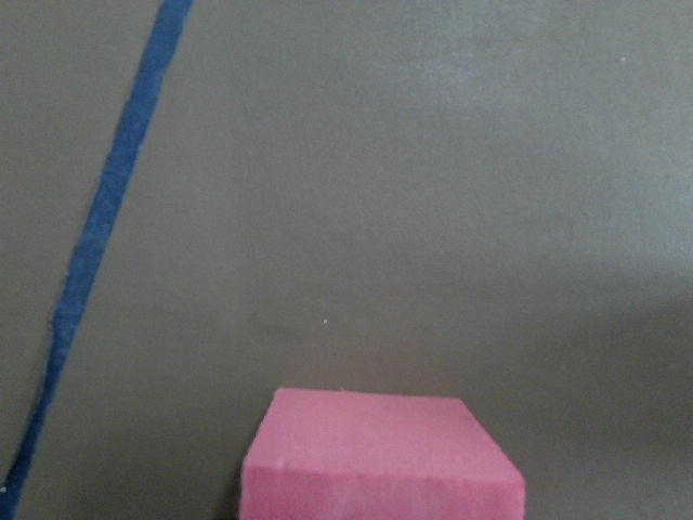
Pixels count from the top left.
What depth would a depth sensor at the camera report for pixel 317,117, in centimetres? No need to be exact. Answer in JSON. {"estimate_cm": 17}
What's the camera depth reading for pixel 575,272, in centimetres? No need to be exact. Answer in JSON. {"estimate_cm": 17}
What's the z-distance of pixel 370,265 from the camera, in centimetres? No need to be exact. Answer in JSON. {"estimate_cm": 17}
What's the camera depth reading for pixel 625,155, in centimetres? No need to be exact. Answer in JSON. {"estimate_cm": 17}
